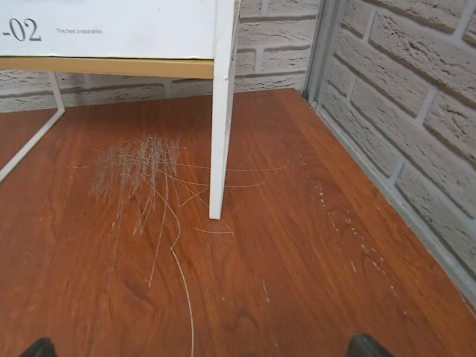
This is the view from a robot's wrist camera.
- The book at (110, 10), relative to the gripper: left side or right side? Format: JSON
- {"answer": "left"}
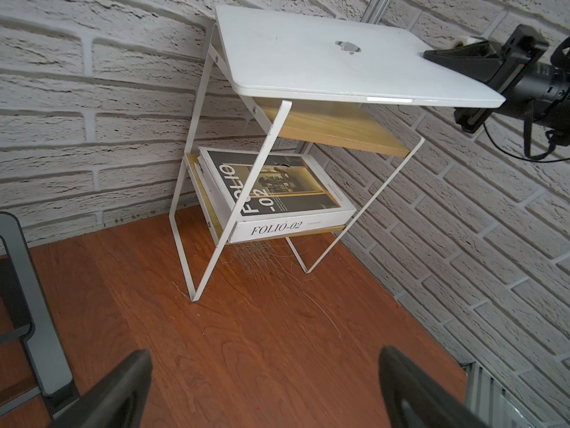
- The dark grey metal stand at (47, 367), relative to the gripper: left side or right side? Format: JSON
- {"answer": "left"}
